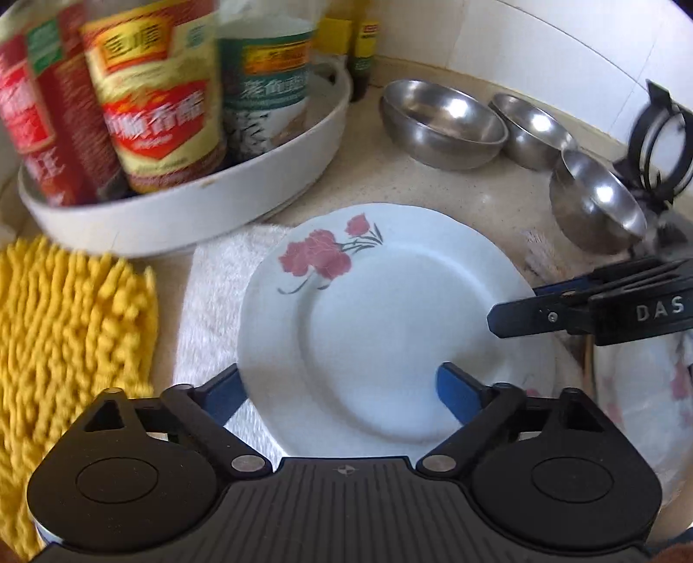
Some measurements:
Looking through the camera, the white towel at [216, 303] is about 167 mm away.
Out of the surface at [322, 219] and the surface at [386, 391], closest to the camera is the surface at [386, 391].
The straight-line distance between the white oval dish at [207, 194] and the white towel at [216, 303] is 59 mm.
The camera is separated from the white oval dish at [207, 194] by 151 mm.
